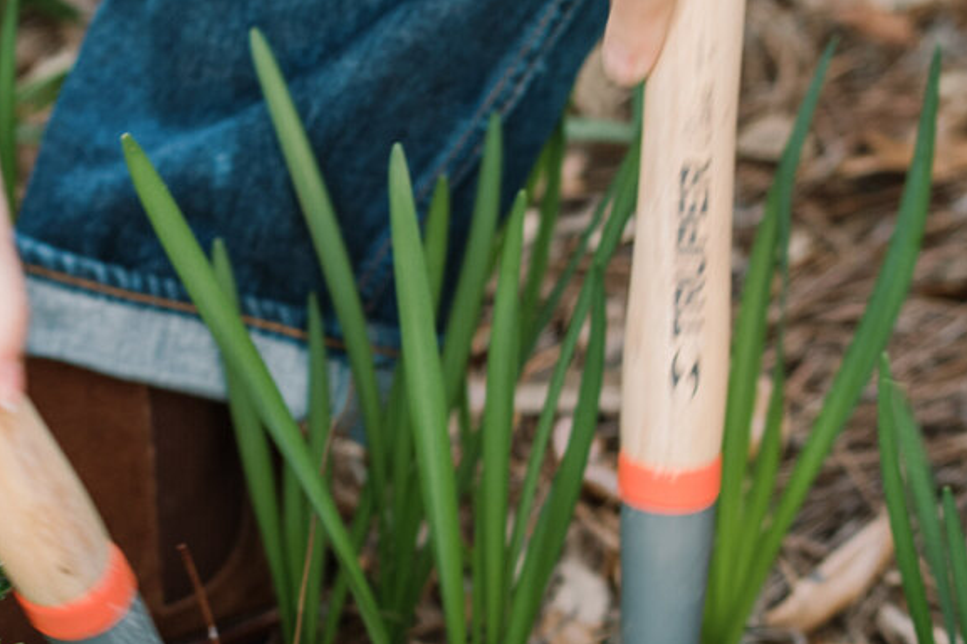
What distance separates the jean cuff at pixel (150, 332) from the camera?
around 44.4in

